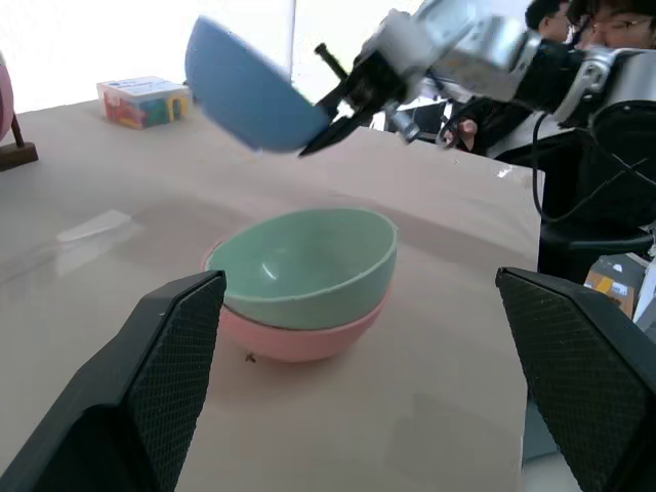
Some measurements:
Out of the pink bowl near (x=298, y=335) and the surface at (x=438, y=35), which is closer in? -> pink bowl near (x=298, y=335)
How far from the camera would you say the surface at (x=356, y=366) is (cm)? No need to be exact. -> 28
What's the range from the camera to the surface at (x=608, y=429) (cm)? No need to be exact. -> 6
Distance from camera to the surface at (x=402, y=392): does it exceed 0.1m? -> Yes.
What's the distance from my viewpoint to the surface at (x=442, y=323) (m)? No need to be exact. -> 0.33
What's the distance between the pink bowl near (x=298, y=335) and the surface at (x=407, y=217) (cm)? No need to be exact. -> 29
